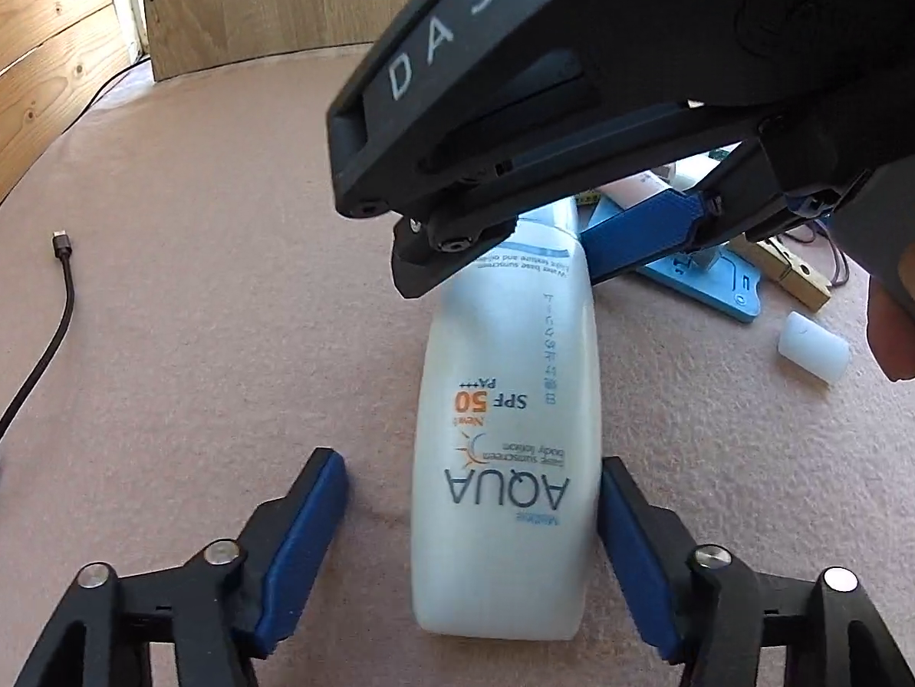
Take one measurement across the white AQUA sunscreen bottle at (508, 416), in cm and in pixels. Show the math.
True span ≈ 4.5 cm
Endpoints: (417, 411), (601, 423)
Apparent span = √((601 - 417)² + (423 - 411)²) = 184 px
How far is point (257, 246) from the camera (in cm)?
17.7
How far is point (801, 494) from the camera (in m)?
0.118
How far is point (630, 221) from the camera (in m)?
0.143
